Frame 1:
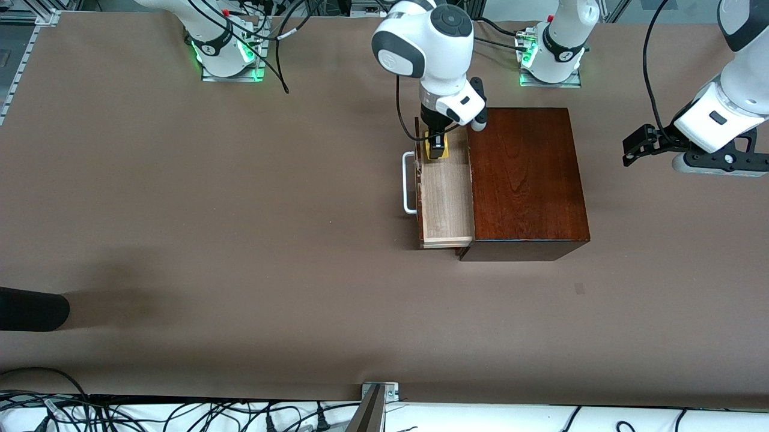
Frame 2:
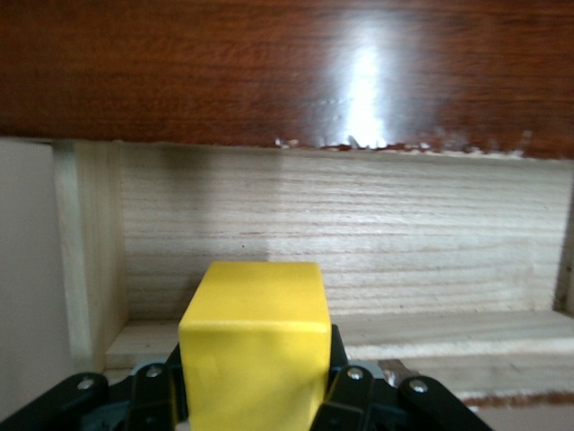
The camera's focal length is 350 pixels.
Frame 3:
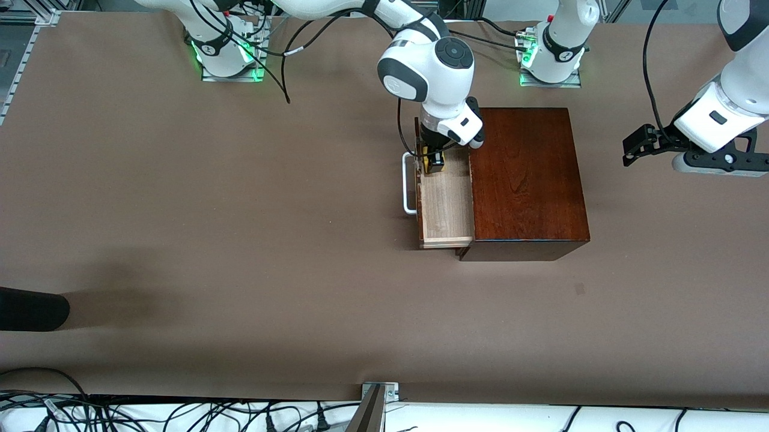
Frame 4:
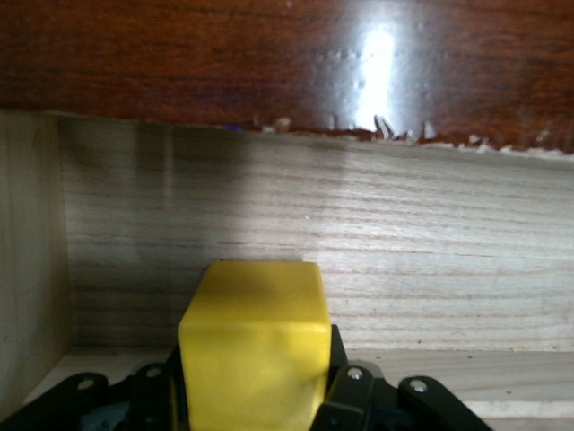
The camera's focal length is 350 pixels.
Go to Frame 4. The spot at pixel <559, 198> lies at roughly 18.3cm from the camera.
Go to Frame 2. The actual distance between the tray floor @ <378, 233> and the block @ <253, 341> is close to 14.0cm.
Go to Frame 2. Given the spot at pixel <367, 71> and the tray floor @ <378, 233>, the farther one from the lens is the tray floor @ <378, 233>.
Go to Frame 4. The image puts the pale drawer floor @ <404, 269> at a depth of 18.2cm.
